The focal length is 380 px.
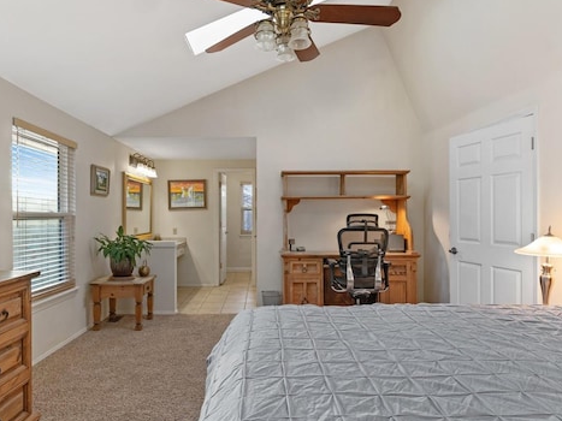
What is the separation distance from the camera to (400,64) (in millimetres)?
4667

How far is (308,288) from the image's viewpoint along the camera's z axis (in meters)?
4.37

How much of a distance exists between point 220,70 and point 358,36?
6.01 feet

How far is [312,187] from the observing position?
4.83 m

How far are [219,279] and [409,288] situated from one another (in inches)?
134

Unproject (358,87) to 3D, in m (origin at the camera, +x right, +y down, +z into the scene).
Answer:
(0.94, -1.53, 4.78)

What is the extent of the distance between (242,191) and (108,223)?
4.02 metres

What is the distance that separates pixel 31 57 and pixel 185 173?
4.07 m

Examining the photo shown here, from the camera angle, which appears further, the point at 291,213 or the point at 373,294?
the point at 291,213

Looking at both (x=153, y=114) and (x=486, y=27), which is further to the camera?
(x=153, y=114)

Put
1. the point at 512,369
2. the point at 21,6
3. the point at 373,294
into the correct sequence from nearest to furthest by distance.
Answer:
the point at 512,369, the point at 21,6, the point at 373,294

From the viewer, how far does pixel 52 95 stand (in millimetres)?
3093

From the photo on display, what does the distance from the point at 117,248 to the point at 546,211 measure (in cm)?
394

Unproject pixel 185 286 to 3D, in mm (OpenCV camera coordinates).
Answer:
(-1657, 1325, 6511)

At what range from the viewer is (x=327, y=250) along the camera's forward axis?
4757 millimetres

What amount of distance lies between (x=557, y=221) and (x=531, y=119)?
0.85 m

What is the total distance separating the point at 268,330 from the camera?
1.61 metres

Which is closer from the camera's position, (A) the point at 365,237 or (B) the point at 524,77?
(B) the point at 524,77

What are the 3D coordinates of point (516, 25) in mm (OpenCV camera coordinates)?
(1751, -1378, 2955)

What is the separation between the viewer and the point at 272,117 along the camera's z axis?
4730mm

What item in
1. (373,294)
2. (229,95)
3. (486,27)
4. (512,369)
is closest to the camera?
(512,369)

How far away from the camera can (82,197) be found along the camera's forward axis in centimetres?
381

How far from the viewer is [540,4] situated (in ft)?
8.83
